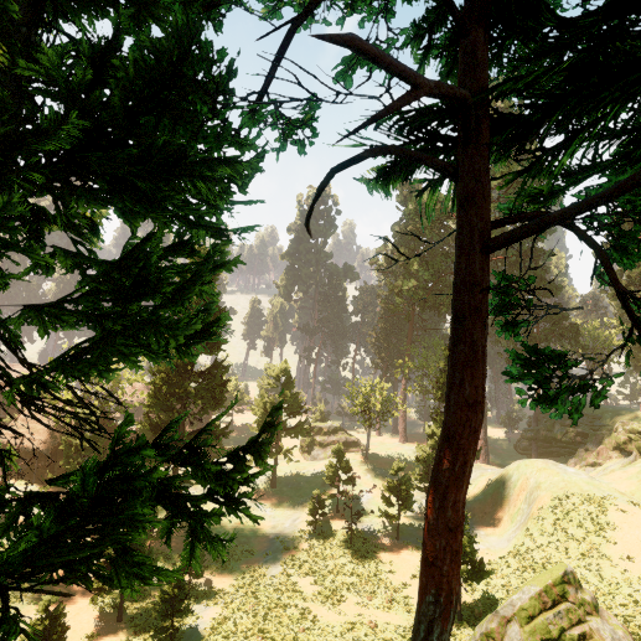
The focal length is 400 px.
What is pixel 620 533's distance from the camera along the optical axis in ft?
88.0

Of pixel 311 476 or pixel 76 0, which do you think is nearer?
pixel 76 0

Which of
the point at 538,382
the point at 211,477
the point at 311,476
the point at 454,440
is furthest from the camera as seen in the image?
the point at 311,476

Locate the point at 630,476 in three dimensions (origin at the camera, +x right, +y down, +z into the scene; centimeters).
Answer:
(2776, 1386, 3589)

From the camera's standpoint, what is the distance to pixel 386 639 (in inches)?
819

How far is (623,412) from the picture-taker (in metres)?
48.4

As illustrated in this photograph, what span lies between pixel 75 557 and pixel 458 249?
19.4ft

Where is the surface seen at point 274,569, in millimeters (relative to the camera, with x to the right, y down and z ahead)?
(-3295, 17922, 29642)

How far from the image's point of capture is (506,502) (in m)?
37.2

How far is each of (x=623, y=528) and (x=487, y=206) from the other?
3165cm

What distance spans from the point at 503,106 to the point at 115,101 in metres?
63.6

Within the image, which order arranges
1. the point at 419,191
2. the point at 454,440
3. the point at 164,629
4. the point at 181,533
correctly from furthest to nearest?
the point at 181,533
the point at 164,629
the point at 419,191
the point at 454,440

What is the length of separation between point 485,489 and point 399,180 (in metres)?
41.6

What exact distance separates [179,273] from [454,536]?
5.74 meters

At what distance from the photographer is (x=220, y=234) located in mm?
5321

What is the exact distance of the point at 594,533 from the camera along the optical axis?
27513 millimetres

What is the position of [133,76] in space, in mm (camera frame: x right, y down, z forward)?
(-1904, -2496, 3946)

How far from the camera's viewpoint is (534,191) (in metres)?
7.05

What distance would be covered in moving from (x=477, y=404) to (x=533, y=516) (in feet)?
109

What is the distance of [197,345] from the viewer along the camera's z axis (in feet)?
22.5

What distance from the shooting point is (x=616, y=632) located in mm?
15810

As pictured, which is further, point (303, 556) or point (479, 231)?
point (303, 556)

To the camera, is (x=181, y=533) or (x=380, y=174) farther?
(x=181, y=533)
